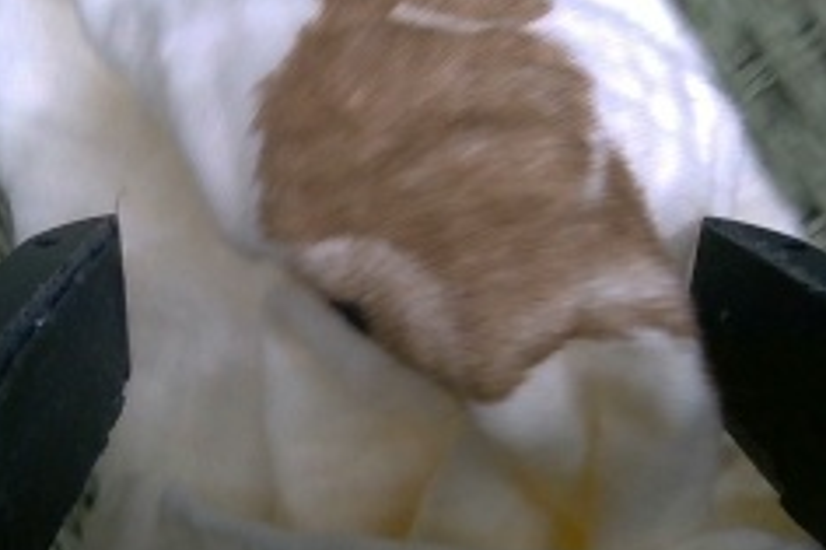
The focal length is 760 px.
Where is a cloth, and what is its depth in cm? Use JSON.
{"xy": [341, 61], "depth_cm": 9.9}
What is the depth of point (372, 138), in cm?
9.8
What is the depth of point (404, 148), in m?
0.098
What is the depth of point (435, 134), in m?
0.098
